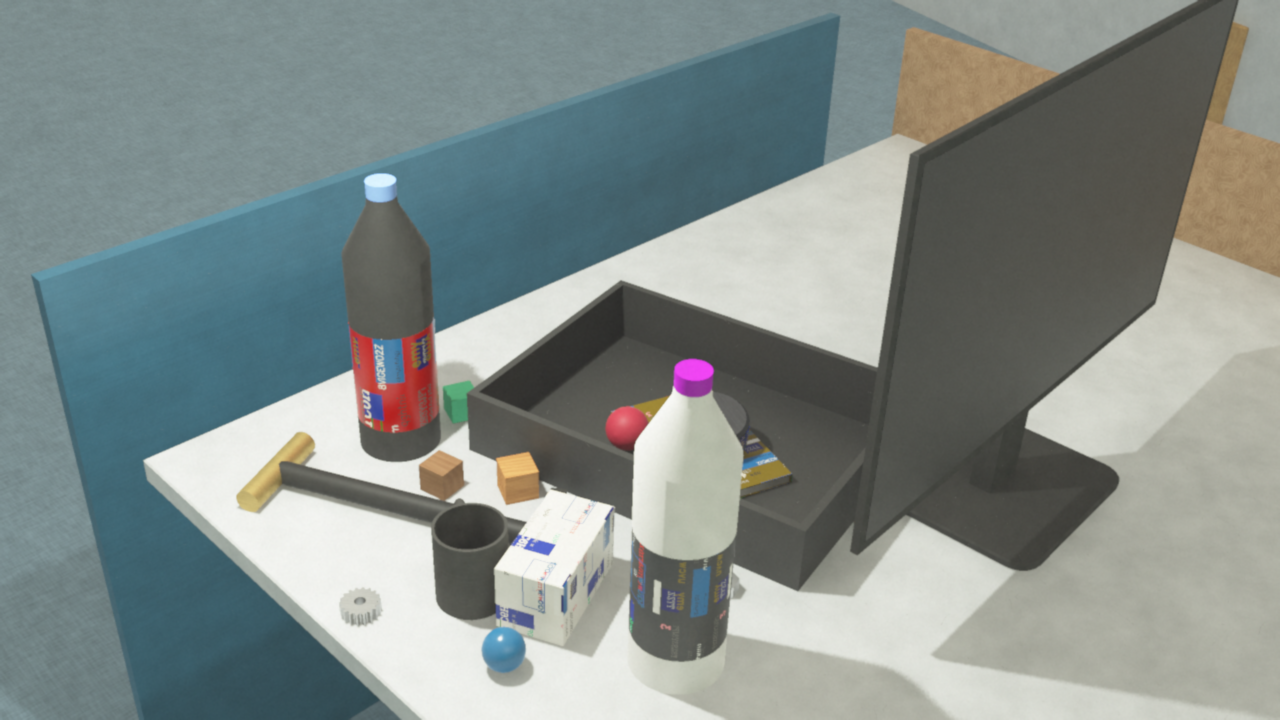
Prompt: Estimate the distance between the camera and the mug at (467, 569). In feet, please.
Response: 4.0ft

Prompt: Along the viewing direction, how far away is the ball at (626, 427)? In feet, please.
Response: 4.7ft

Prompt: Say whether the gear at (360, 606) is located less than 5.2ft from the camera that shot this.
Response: yes

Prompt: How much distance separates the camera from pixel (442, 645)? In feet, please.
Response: 4.0ft

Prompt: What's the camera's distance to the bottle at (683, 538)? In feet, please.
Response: 3.6ft

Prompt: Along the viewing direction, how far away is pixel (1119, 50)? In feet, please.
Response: 3.9ft

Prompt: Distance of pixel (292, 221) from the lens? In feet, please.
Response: 5.4ft

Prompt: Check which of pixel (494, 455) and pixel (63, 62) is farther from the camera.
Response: pixel (63, 62)

